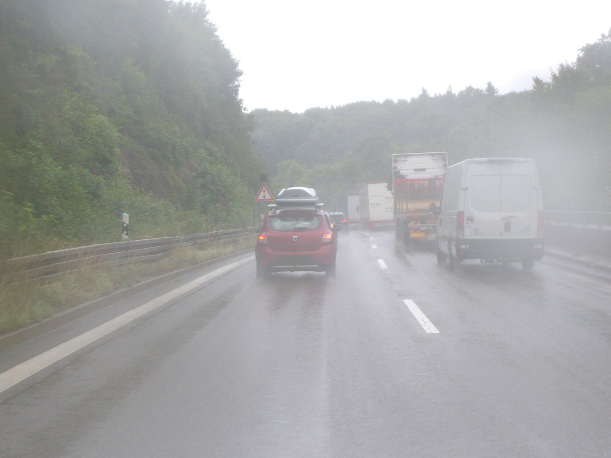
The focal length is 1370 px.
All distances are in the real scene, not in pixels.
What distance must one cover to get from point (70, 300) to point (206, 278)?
9514 millimetres

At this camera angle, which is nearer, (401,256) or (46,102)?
(46,102)

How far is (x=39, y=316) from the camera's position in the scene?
16.3 m

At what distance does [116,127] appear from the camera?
5846cm

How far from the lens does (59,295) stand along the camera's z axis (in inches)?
776

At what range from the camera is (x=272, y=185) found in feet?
261

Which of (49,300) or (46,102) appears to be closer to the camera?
(49,300)

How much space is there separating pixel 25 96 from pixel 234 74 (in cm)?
3849

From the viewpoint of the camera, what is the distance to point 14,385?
469 inches

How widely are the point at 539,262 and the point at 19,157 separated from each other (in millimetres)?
12835

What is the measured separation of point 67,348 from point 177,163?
61126 mm

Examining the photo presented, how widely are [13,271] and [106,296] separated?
384cm

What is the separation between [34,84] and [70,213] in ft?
47.4

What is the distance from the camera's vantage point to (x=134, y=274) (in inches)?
1068

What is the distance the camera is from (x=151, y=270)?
2950cm

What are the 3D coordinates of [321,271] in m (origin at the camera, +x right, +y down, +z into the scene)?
(0.33, 0.88, 28.48)

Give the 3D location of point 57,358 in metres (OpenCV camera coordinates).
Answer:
(-2.51, 1.31, 13.94)

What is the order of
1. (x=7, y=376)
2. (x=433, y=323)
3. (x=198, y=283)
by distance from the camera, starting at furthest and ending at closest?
(x=198, y=283) → (x=433, y=323) → (x=7, y=376)

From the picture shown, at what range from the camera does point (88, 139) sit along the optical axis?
48.7m

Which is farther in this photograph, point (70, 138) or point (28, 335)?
point (70, 138)

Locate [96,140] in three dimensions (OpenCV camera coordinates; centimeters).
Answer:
(-828, -350, 5452)

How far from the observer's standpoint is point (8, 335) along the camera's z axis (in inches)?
588

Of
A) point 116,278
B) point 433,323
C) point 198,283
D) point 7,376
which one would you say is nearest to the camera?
point 7,376
